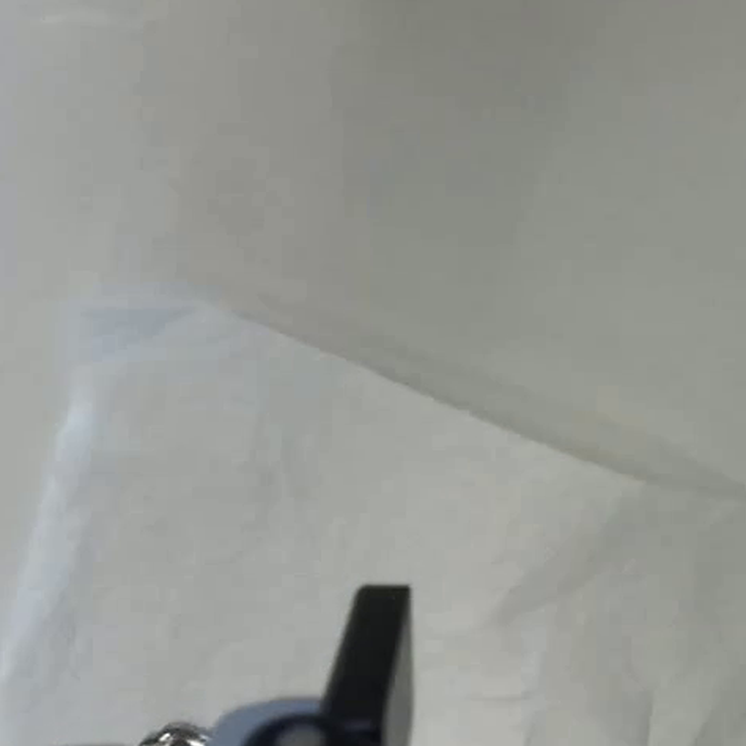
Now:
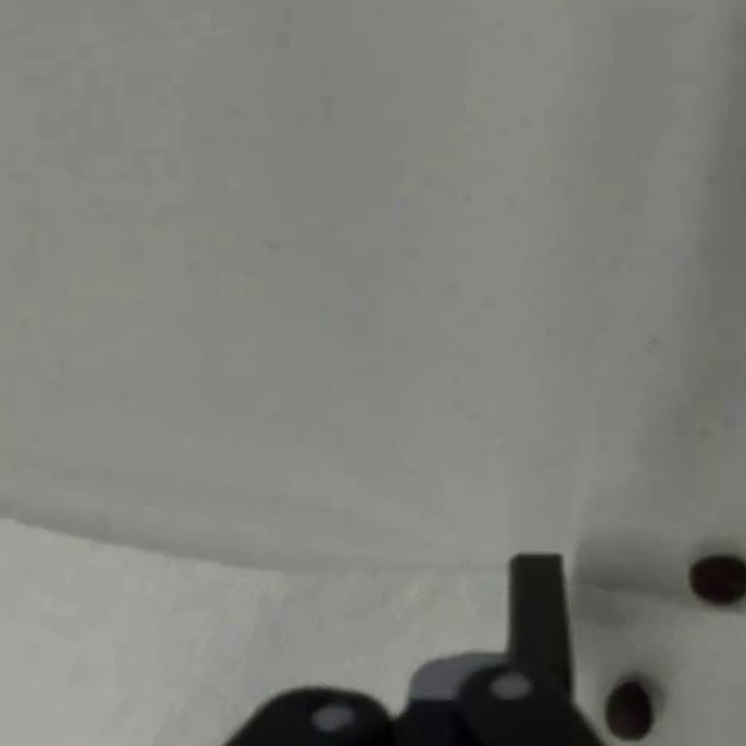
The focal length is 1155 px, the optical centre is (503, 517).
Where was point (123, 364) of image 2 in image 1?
[559, 314]
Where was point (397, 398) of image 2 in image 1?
[743, 372]
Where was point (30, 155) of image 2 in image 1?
[538, 158]
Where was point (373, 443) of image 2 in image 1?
[718, 400]
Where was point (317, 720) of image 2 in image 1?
on the gripper
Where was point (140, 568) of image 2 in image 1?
[529, 461]
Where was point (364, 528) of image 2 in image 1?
[695, 459]
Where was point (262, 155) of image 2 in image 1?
[698, 186]
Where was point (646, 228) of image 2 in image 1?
out of view
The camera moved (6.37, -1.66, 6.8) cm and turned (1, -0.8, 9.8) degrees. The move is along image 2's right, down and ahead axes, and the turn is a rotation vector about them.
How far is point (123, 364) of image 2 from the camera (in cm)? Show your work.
Same point in image 1: (559, 314)
Lens distortion: small
Corrected for the turn = (559, 314) rotated by (-1, 0.8, -9.8) degrees = (541, 327)
Parallax in x = 541 - 123 = 418 px
Pixels from centre = 541 - 503 = 38 px
Depth = (focal length * move right - pixels from centre * move ahead) / parallax = (1155 * 6.37 - 38 * 6.8) / 418 = (7357.35 - 258.4) / 418 = 7098.95 / 418 = 17.0 cm
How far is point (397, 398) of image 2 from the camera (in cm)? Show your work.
Same point in image 1: (743, 372)
Lens distortion: small
Corrected for the turn = (743, 372) rotated by (-1, 0.8, -9.8) degrees = (733, 352)
Parallax in x = 733 - 397 = 336 px
Pixels from centre = 733 - 503 = 230 px
Depth = (focal length * move right - pixels from centre * move ahead) / parallax = (1155 * 6.37 - 230 * 6.8) / 336 = (7357.35 - 1564) / 336 = 5793.35 / 336 = 17.2 cm
